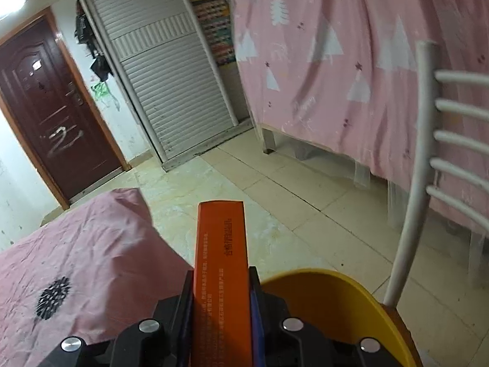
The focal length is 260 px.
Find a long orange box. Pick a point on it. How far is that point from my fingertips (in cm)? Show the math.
Where the fingertips would meet: at (221, 285), depth ≈ 12.9 cm
Long orange box: at (223, 289), depth ≈ 10.1 cm
Forward = object depth − fingertip depth = 10.1 − 12.9 = -2.8 cm
Right of the fingertips ≈ 0.1 cm
Down from the fingertips ≈ -0.6 cm
Distance = √(forward² + right² + down²) = √((-2.8)² + 0.1² + (-0.6)²) = 2.9 cm
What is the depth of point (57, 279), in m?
0.214
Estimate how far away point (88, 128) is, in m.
2.253
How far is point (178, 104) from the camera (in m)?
1.938
